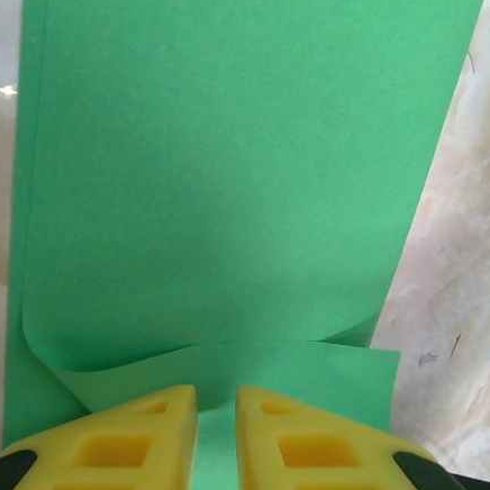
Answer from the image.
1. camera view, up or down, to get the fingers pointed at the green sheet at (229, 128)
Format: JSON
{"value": "up"}
